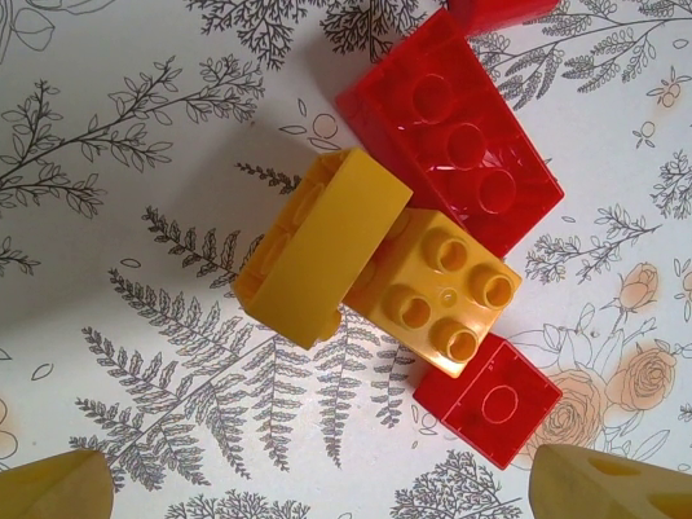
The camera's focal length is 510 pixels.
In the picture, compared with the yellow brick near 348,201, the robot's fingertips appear lower.
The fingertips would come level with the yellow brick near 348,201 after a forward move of 5cm.
